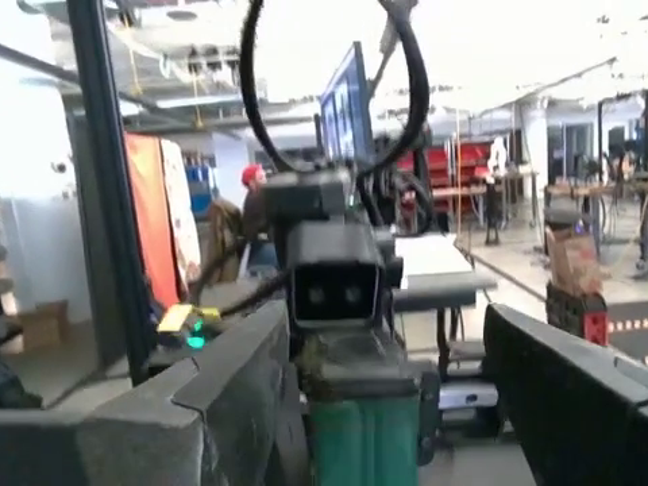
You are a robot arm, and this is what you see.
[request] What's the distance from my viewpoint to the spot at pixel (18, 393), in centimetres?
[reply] 73.1
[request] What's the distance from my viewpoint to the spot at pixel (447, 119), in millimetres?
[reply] 5303
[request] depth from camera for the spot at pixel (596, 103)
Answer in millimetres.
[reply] 5158
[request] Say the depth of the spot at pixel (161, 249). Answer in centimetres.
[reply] 380.8
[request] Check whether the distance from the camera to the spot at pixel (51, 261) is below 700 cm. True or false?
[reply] true
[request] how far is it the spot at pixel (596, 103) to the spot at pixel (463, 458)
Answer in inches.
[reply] 230.1
